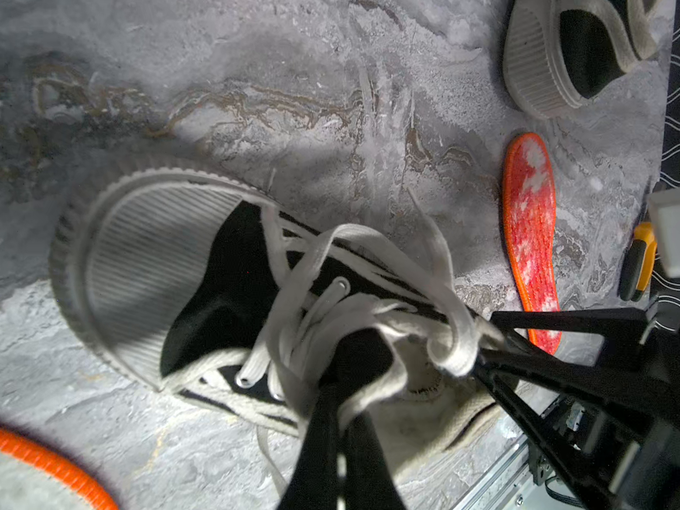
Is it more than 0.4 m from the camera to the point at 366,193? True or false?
false
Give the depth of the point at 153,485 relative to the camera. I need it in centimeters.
16.0 cm
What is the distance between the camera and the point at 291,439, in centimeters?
19.5 cm
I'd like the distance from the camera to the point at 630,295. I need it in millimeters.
415 mm
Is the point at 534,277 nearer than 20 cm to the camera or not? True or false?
false
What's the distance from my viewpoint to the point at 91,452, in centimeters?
14.4 cm
